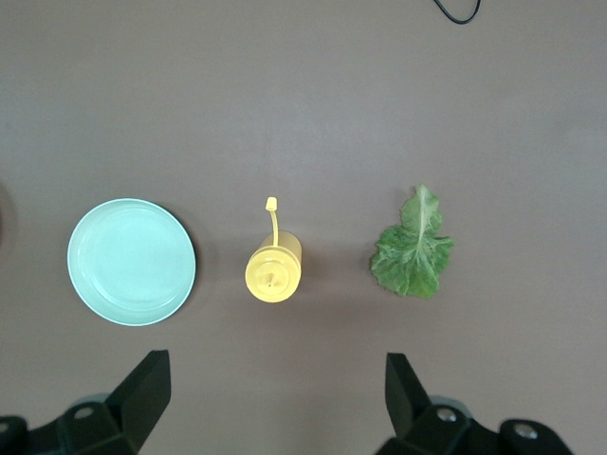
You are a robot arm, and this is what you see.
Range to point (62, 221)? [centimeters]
57.8 centimeters
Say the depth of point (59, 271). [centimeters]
58.8 centimeters
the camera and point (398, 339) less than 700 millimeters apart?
yes
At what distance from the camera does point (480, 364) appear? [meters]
0.586 meters
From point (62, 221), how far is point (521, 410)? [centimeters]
80.1 centimeters
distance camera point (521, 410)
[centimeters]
59.3 centimeters
